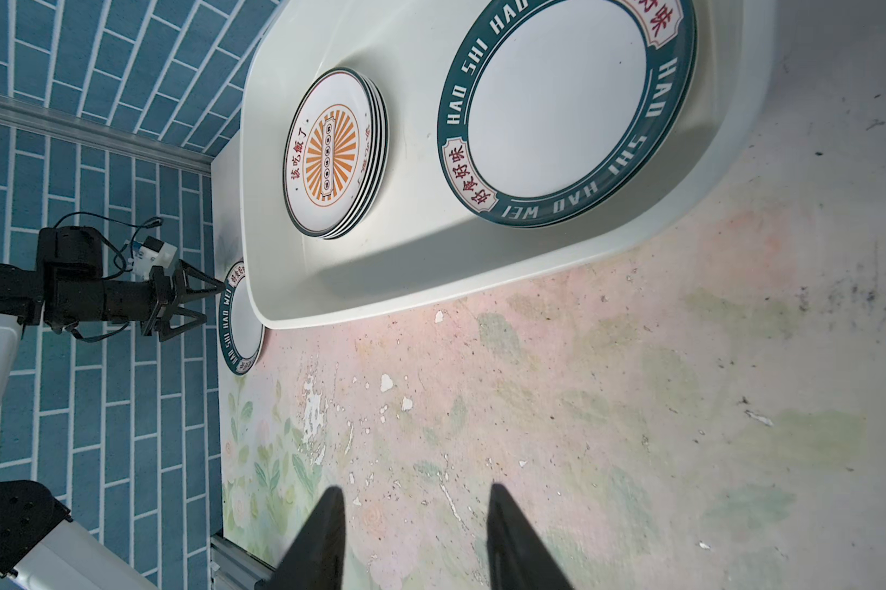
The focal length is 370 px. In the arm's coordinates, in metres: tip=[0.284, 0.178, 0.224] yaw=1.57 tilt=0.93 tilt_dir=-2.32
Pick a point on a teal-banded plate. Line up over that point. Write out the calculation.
Teal-banded plate: at (575, 60)
Going straight down, the gripper lands at: (625, 399)
Offset right in the image ~ -0.012 m
Offset up in the image ~ 0.223 m
Image right, in the arm's axes = (cos(yaw), sin(yaw)) = (cos(1.57), sin(1.57)) = (0.001, 1.000)
Image up, in the arm's axes = (-sin(yaw), cos(yaw)) = (-1.000, 0.001)
Move = offset right * image right + offset up * image up = -0.012 * (0.001, 1.000) + 0.223 * (-1.000, 0.001) = (-0.223, -0.012) m
Goal = tip + move = (0.284, 0.178) + (-0.223, -0.012) = (0.061, 0.166) m
Distance to move = sqrt((-0.223)**2 + (-0.012)**2) = 0.223 m
Lined up before the move (within 0.02 m)? 0.223 >= 0.02, so no
